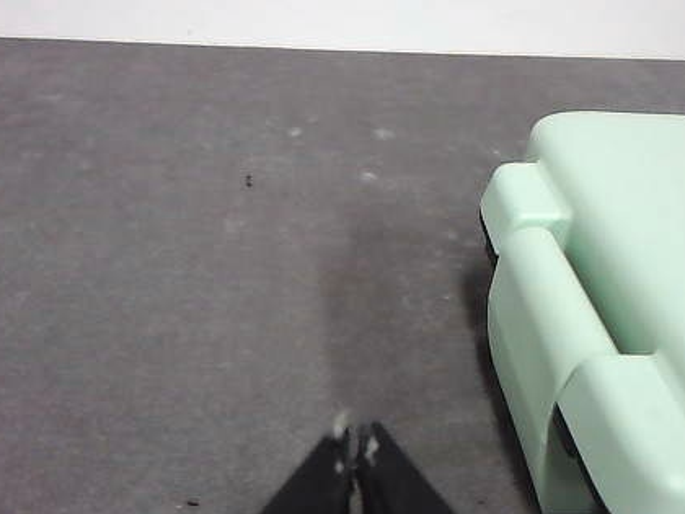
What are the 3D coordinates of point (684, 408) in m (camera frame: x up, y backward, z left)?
(-0.038, -0.185, -0.086)

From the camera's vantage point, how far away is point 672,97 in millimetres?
624

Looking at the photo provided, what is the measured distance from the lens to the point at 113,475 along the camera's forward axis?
0.859 feet

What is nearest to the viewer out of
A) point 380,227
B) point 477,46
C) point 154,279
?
point 154,279

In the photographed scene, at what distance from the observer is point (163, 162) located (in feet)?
1.550

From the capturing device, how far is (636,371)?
0.199 meters

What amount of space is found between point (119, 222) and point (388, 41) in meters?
0.382

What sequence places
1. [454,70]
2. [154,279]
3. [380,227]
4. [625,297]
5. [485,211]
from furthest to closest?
[454,70]
[380,227]
[154,279]
[485,211]
[625,297]

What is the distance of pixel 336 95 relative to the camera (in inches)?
23.19

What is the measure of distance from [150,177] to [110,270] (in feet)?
0.335

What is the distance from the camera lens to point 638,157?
29.5 centimetres

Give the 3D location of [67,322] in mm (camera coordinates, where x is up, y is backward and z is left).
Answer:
(-29, -332, 122)

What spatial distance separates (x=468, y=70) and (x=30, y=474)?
515mm

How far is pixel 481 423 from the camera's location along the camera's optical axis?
0.950 feet

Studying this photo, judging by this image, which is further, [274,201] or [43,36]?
[43,36]

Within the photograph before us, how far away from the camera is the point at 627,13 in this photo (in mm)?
700

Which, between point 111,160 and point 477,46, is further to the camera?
point 477,46

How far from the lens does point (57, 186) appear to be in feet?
1.436

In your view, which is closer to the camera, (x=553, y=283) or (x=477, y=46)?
(x=553, y=283)

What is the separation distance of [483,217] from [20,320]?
20.8cm

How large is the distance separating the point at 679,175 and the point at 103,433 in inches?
9.40

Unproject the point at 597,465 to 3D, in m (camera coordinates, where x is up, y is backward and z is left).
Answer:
(-0.053, -0.188, -0.065)

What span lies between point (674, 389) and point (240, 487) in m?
0.148
